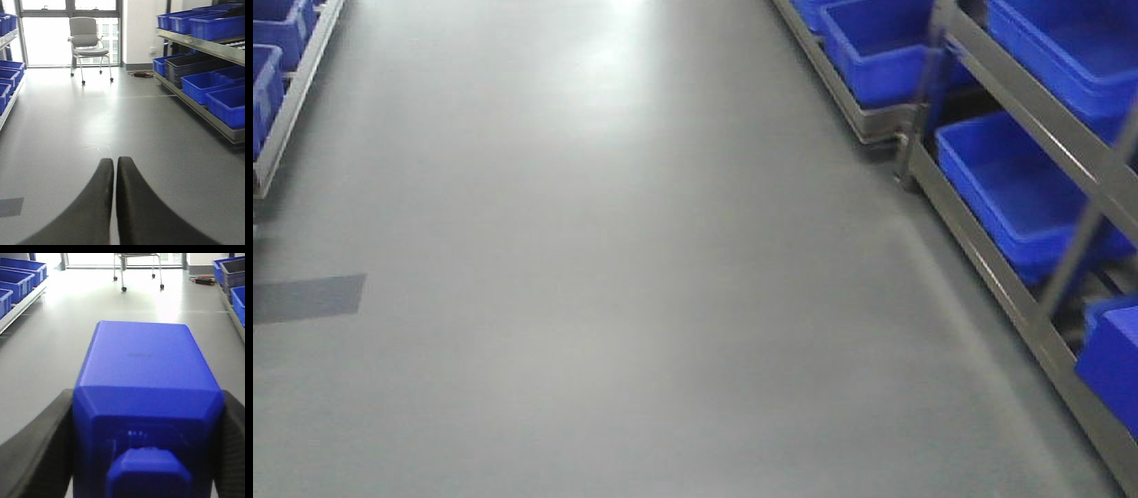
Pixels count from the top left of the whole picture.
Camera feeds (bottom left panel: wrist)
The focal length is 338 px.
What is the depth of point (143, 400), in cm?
9.7
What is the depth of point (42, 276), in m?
3.298
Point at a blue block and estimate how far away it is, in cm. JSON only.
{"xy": [147, 362], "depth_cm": 11.6}
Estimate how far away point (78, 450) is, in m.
0.101
